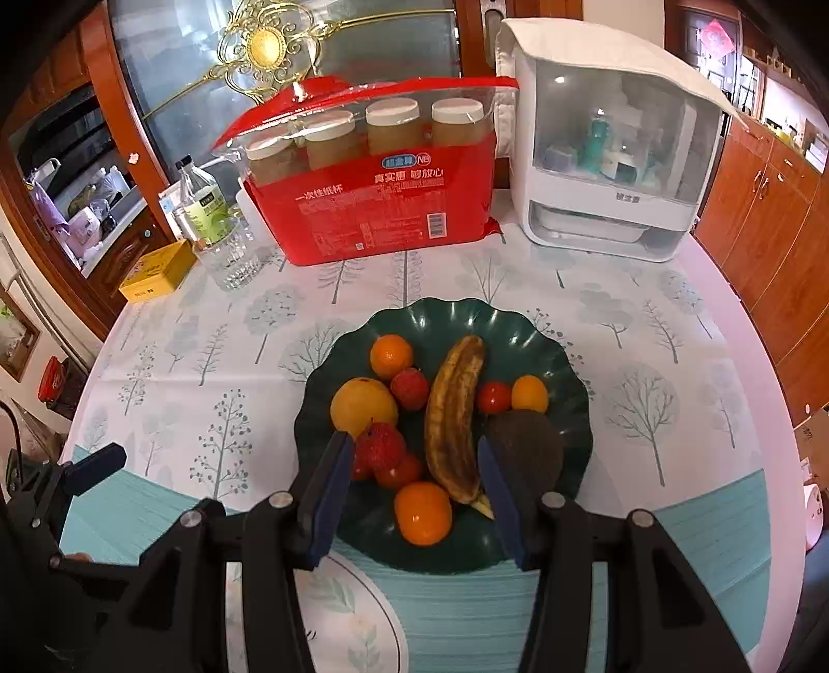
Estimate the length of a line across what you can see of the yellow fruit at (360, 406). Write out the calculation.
Physical size: about 5.1 cm
Edge pixels: (330, 418), (391, 395)
Size in the image = sqrt((391 - 330)^2 + (418 - 395)^2) = 65 px
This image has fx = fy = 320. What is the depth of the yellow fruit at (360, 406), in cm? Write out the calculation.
Depth = focal length * physical size / size in the image = 320 * 5.1 / 65 = 25.1 cm
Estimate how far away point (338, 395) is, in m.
0.239
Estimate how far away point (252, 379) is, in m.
0.313
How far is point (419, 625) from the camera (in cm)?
17.3
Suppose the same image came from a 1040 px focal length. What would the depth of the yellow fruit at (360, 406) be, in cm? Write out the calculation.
Depth = focal length * physical size / size in the image = 1040 * 5.1 / 65 = 81.6 cm
